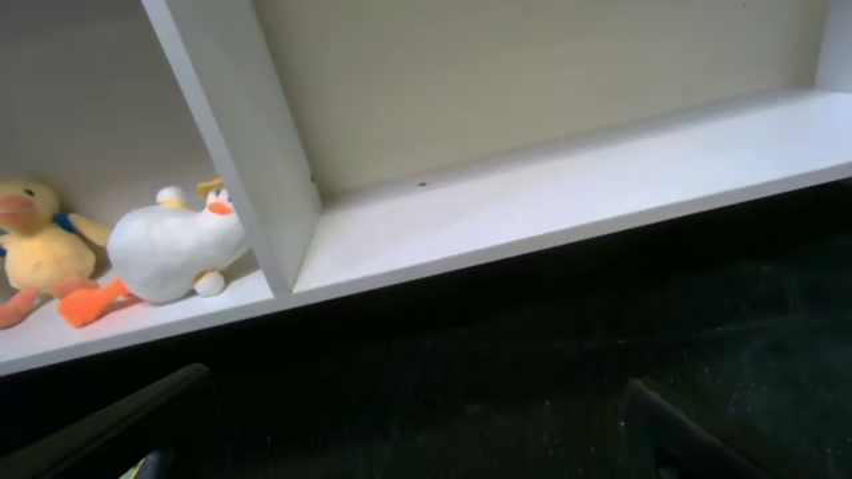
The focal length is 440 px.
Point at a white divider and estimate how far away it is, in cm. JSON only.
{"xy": [208, 31], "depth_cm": 27.7}
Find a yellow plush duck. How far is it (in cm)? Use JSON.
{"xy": [48, 254], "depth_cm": 39.3}
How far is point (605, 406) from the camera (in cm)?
28.2
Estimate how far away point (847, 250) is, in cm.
35.9
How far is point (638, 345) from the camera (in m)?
0.320
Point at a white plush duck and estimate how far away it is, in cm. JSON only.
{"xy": [173, 246], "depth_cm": 32.1}
